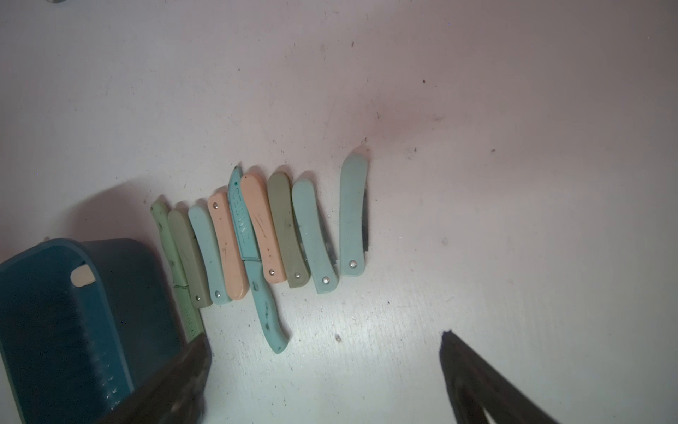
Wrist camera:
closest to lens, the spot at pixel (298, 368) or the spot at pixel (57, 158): spot at pixel (298, 368)
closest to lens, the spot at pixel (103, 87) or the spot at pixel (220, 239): spot at pixel (220, 239)
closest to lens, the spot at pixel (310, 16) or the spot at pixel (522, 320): spot at pixel (522, 320)
